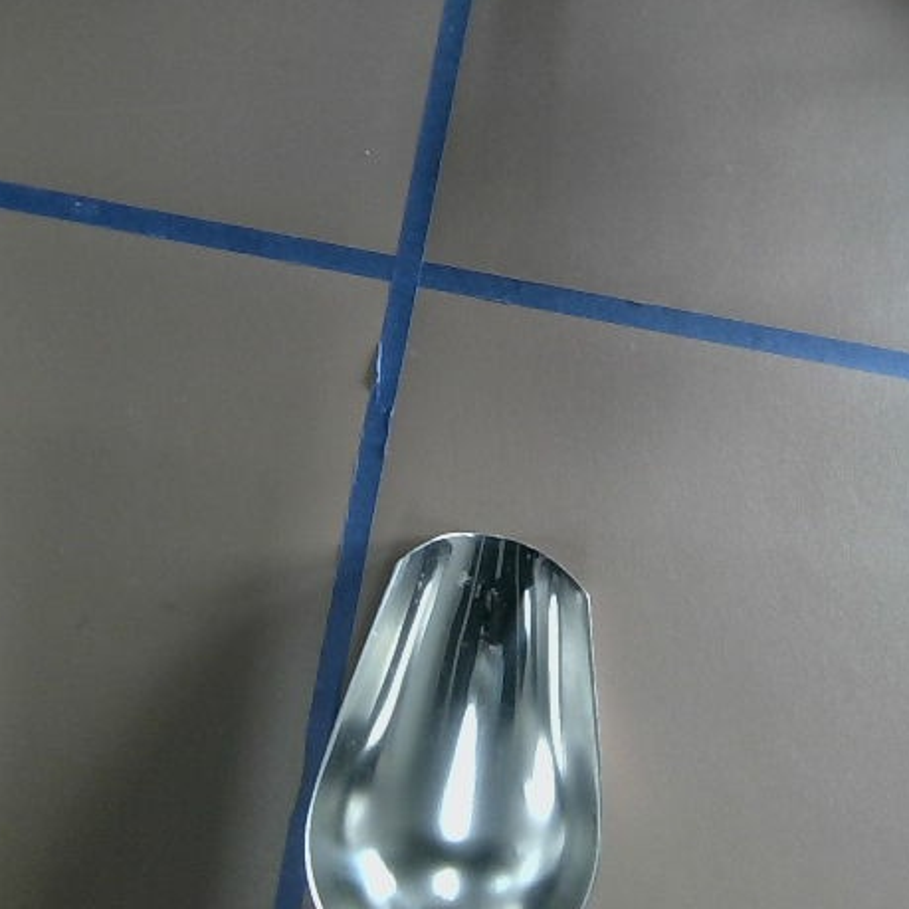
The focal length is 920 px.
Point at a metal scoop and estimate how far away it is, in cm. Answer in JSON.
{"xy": [456, 799], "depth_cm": 31.6}
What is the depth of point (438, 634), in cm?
32.3
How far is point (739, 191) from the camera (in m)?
0.358
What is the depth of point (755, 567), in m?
0.355
